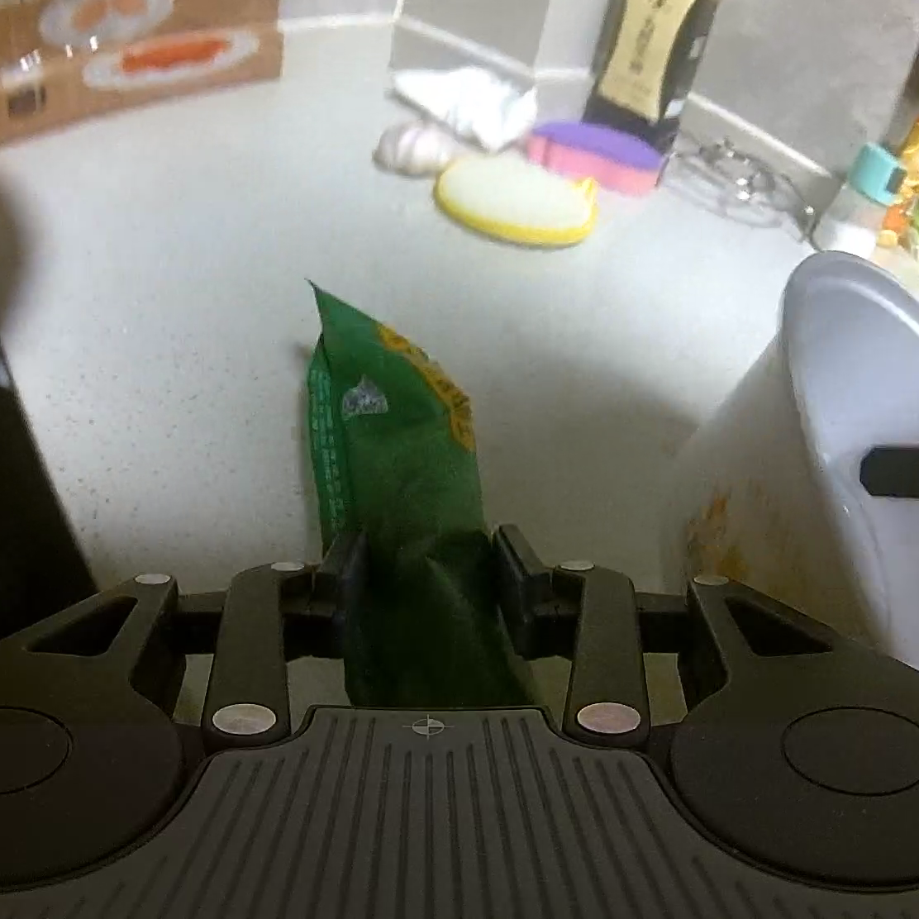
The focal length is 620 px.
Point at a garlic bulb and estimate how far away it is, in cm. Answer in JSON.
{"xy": [416, 148], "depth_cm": 41.1}
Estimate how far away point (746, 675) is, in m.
0.064
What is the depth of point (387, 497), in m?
0.163
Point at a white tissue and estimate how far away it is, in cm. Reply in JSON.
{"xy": [475, 103], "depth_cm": 47.8}
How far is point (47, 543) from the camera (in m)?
0.187
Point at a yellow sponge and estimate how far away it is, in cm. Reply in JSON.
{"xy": [503, 197], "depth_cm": 39.5}
